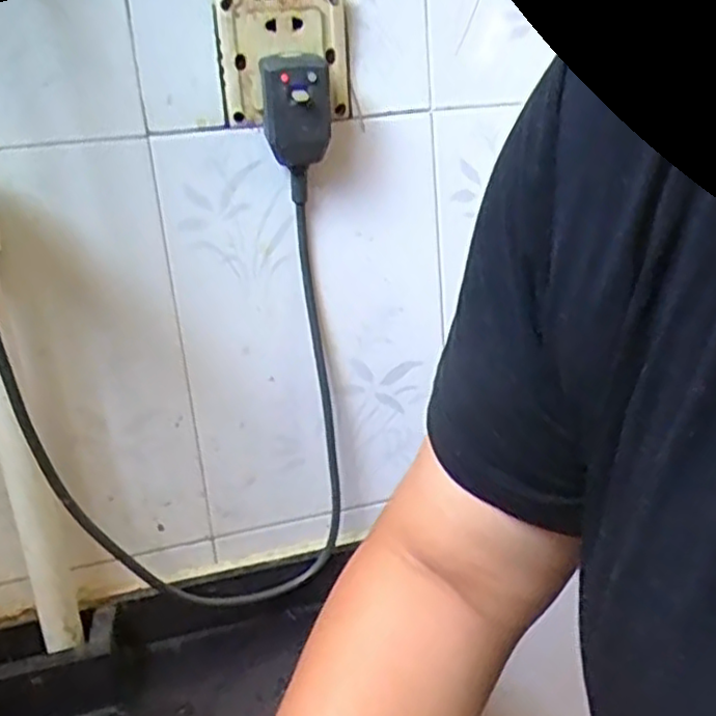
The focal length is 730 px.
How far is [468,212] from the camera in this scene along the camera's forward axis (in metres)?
0.559

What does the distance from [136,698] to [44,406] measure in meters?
0.210

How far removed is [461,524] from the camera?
0.341 m

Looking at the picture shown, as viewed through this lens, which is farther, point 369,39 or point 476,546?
point 369,39

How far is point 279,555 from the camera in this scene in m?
0.580

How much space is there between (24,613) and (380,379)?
314 mm

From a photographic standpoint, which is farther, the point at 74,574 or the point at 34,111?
the point at 74,574

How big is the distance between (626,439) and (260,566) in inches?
15.19

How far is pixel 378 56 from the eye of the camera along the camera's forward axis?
0.505m

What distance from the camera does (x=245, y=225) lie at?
0.510 meters

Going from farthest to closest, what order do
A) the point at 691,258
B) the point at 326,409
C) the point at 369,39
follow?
the point at 326,409, the point at 369,39, the point at 691,258

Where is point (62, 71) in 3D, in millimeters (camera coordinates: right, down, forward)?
(-188, -183, 466)

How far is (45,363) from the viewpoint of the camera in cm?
46.8

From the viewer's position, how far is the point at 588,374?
257mm

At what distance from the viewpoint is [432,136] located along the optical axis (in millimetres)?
531

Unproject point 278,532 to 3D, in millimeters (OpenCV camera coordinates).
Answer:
(-63, 138, 580)

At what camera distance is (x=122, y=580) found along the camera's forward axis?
556 mm

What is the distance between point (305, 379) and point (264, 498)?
10.2cm

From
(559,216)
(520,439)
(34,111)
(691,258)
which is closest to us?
(691,258)

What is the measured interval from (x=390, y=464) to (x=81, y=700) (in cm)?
27.3

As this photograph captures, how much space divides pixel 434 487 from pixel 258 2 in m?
0.324

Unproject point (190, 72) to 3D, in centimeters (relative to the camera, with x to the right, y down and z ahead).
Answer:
(-10.8, -18.5, 47.4)

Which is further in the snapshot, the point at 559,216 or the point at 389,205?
the point at 389,205
